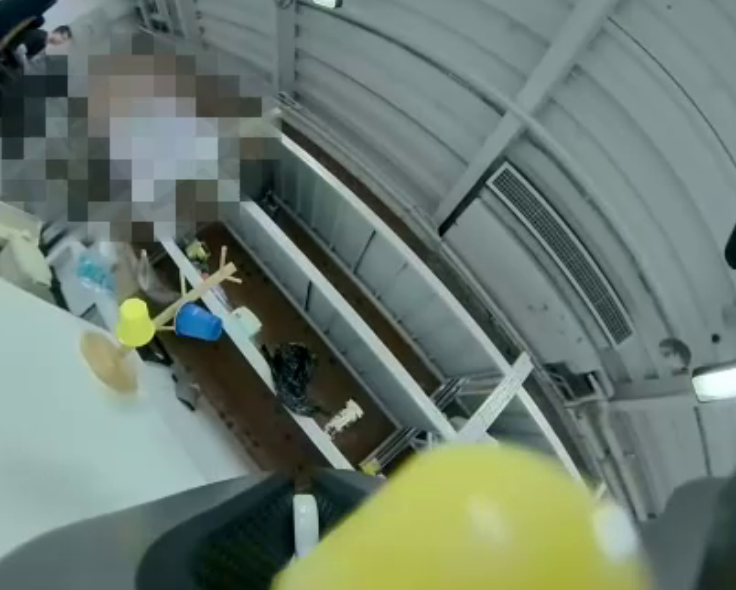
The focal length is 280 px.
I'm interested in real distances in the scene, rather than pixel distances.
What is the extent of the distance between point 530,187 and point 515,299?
29.89 inches

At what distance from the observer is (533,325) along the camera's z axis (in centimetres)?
193.2

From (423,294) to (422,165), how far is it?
132.3cm

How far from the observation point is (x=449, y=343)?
155.5cm

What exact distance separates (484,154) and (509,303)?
39.60 inches

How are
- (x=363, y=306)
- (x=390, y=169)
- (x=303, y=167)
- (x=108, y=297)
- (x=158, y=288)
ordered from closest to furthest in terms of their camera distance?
(x=108, y=297), (x=158, y=288), (x=303, y=167), (x=363, y=306), (x=390, y=169)

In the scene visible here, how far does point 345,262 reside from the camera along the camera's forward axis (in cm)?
191.8

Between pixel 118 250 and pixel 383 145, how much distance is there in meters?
2.216

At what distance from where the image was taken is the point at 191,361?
1468mm

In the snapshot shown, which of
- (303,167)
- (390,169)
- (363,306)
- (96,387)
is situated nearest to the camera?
(96,387)

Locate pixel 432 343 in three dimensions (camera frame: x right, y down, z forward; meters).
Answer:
(0.401, 0.288, 1.701)

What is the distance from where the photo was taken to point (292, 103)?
2.358 meters

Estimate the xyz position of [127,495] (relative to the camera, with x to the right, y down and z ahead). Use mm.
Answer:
(-300, 259, 211)

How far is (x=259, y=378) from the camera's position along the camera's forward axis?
1559mm

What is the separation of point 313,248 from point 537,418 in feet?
5.585

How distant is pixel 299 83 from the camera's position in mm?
2462

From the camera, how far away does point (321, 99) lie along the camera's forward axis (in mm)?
2463

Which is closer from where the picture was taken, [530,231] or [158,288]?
[158,288]

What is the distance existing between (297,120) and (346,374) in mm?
2256

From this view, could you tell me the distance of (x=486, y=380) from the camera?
58.81 inches

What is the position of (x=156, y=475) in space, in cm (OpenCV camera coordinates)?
(-32.9, 29.0, 30.0)

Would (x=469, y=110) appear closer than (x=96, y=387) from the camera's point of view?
No

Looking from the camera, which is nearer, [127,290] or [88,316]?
[127,290]
